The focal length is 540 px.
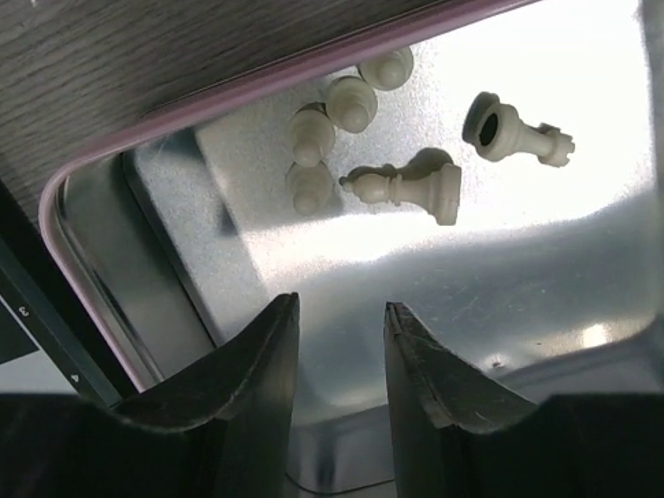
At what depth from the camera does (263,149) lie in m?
0.175

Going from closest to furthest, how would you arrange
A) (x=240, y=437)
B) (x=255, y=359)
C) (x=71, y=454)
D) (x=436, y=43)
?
(x=71, y=454), (x=240, y=437), (x=255, y=359), (x=436, y=43)

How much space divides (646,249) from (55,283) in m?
0.212

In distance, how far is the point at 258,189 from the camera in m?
0.181

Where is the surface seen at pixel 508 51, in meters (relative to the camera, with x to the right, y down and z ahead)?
(0.054, -0.060, 0.160)

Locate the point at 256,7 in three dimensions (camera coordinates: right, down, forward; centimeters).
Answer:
(-2.2, -7.2, 16.0)

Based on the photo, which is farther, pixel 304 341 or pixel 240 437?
pixel 304 341

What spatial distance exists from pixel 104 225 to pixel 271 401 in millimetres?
90

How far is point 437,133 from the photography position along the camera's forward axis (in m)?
0.172

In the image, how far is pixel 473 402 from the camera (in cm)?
7.5

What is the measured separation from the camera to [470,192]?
0.180 meters

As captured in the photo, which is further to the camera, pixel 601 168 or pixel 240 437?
pixel 601 168

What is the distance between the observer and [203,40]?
0.165m

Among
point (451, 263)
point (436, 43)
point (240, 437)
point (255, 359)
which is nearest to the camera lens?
point (240, 437)

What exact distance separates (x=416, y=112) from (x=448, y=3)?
33 millimetres

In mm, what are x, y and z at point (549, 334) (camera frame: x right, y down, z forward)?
(84, 33, 204)

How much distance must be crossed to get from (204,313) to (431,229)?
9.0cm

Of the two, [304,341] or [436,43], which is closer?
[436,43]

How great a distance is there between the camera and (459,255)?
0.191m

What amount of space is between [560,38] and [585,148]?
0.036m

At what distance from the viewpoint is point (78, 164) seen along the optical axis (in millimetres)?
124

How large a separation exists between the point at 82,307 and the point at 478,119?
15.7cm

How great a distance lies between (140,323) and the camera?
161 mm
